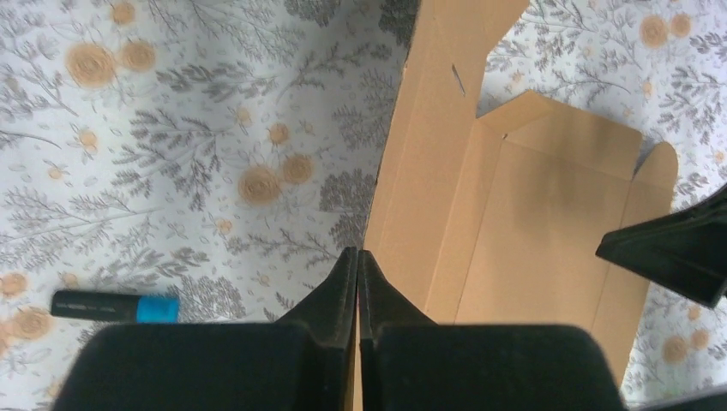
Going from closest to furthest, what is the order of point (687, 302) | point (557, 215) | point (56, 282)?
point (56, 282), point (557, 215), point (687, 302)

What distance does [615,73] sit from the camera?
434 mm

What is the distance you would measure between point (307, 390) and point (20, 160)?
41.7 centimetres

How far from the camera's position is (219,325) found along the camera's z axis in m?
0.034

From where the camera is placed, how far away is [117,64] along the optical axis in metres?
0.333

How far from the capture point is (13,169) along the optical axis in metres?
0.323

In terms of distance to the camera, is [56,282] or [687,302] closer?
[56,282]

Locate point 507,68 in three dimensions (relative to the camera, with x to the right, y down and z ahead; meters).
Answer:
(0.158, -0.157, 0.406)

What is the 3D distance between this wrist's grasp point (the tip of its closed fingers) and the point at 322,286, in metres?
0.047

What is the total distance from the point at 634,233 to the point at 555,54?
23.1 cm

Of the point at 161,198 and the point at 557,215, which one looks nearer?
the point at 161,198

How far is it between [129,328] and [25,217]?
0.407 meters

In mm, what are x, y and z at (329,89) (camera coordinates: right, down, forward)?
(-36, -121, 371)

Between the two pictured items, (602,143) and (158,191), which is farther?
(602,143)

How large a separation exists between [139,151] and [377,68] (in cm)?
24.5

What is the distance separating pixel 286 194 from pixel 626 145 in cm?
40.2

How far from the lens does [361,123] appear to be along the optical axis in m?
0.379

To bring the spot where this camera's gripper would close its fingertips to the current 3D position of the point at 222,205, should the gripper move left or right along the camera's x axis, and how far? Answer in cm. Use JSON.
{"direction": "left", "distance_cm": 13.7}

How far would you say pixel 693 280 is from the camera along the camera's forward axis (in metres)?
0.270

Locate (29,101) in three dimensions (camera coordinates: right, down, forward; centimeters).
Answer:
(-29.6, -9.5, 32.2)

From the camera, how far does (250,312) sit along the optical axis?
371mm

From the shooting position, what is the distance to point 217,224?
1.178 ft

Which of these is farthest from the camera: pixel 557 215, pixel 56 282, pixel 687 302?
pixel 687 302

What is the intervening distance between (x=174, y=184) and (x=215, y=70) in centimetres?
11.5

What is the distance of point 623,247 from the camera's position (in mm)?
300

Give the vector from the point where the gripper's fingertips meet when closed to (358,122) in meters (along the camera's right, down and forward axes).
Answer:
(-0.005, -0.109, 0.230)

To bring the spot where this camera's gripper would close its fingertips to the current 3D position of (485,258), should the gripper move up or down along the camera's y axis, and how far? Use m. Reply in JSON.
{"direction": "down", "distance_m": 0.036}
